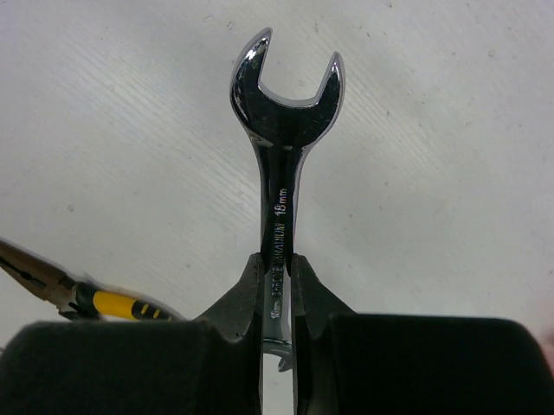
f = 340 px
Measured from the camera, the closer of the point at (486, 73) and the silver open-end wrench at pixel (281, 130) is the silver open-end wrench at pixel (281, 130).
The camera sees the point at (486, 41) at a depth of 18.8 cm.
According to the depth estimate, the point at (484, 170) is 21.6 cm from the camera.
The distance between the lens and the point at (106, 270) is 24.1 cm.
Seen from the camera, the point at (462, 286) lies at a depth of 24.9 cm.
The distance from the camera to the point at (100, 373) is 3.2 cm.
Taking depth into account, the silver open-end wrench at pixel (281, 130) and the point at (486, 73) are 15.6 cm apart.
